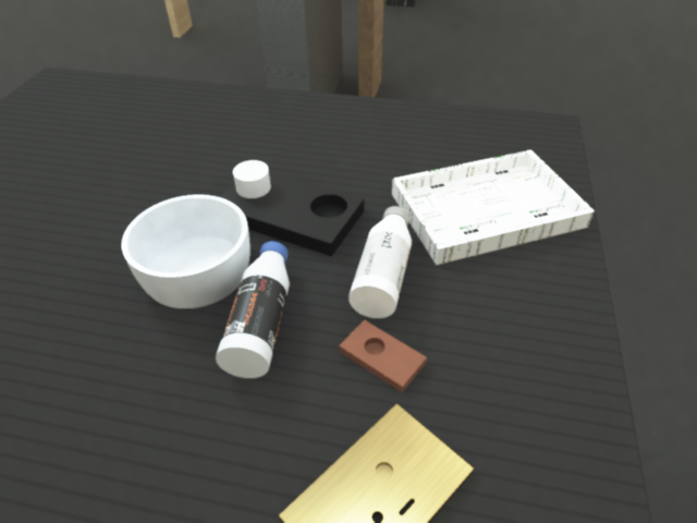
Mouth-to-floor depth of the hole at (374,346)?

About 0.009 metres.

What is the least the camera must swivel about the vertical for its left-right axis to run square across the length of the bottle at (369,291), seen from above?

About 15 degrees.

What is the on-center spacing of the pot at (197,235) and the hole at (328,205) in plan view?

About 0.173 metres.

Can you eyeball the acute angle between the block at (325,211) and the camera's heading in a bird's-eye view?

About 64 degrees.

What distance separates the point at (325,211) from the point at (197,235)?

About 0.158 metres.

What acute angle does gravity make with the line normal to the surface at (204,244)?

About 0 degrees.

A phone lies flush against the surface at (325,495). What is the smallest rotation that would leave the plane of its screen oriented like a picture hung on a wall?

About 90 degrees.

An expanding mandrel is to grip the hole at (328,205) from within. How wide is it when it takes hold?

About 0.046 metres.

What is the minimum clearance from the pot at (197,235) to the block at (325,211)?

About 0.020 metres.

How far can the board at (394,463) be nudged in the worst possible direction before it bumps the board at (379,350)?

About 0.017 metres.

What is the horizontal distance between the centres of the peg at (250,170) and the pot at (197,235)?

About 0.135 metres.

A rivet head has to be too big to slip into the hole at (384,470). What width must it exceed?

About 0.014 metres.

